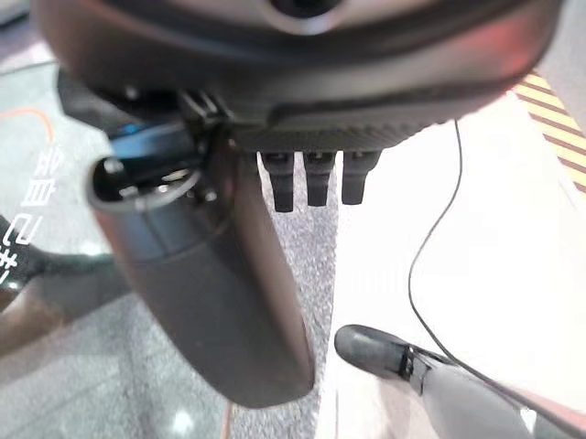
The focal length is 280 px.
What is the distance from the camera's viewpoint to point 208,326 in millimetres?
72

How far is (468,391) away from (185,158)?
29.3cm

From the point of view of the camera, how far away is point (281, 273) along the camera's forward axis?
0.086 meters

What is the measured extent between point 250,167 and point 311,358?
0.081 metres

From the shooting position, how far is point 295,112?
1.99 inches

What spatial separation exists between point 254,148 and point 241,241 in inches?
0.93

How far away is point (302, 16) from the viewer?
0.039 m

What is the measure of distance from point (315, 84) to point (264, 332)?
0.214 ft

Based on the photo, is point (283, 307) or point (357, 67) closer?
point (357, 67)

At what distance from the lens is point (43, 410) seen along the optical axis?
1.614ft

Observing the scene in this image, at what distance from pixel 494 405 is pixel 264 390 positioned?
21.1cm

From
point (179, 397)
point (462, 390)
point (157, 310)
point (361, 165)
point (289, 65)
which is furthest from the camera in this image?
point (179, 397)

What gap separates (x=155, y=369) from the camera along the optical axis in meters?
0.487

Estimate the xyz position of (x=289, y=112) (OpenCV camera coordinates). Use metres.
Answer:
(0.000, -0.022, 0.051)

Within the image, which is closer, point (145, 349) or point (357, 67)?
point (357, 67)

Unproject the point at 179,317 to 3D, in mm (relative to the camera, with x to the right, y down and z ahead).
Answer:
(-28, 22, 68)

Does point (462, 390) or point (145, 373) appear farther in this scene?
point (145, 373)

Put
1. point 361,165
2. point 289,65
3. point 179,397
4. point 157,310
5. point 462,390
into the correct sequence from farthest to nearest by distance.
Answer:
point 179,397
point 462,390
point 361,165
point 157,310
point 289,65

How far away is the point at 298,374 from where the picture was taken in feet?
0.330

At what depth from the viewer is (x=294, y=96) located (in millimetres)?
48

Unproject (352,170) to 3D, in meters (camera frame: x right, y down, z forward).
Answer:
(0.027, -0.026, 0.123)

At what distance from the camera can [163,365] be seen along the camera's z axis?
19.23 inches

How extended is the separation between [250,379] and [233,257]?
4.8 centimetres
